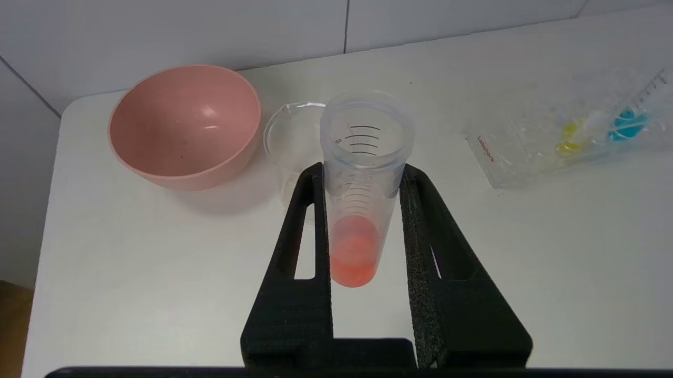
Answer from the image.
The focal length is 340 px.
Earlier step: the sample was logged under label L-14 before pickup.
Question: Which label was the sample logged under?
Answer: L-14

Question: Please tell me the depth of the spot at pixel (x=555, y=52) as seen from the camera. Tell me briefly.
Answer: Estimated at 20.1 inches.

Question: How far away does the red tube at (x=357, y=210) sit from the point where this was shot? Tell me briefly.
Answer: 4.9 inches.

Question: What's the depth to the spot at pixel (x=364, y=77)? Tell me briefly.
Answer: Roughly 18.8 inches from the viewpoint.

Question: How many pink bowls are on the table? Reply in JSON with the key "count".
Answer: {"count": 1}

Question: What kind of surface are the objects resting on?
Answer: A white tabletop

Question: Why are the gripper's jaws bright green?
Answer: They aren't green; they're black.

